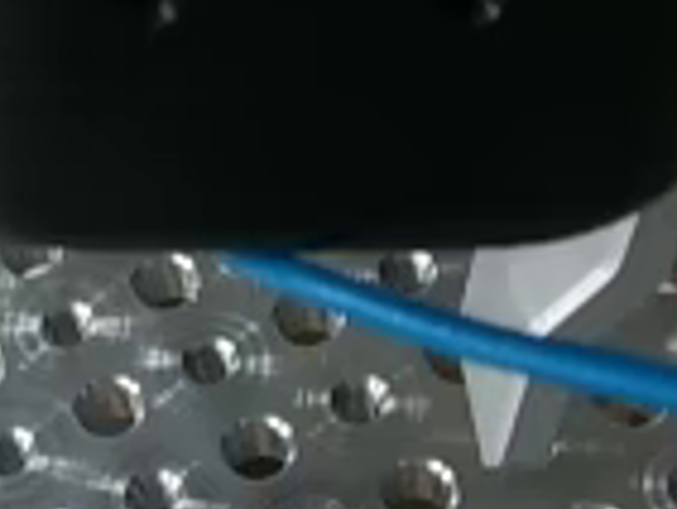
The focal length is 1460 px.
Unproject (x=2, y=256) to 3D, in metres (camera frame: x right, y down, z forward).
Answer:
(-0.046, 0.000, 0.198)

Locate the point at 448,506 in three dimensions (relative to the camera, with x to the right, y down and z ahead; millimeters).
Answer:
(13, 30, 176)

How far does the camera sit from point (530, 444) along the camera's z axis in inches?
6.74

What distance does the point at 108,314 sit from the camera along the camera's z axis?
0.192 meters

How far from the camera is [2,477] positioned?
179mm

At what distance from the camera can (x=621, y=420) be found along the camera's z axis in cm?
18.3

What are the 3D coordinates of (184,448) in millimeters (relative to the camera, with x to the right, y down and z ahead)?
(-19, 24, 180)

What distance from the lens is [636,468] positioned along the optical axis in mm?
177

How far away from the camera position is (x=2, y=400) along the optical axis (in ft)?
0.606

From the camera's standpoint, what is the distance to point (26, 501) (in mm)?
176

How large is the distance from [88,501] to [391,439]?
0.038 metres

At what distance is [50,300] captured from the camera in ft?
0.635

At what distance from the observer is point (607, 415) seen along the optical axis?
182 millimetres
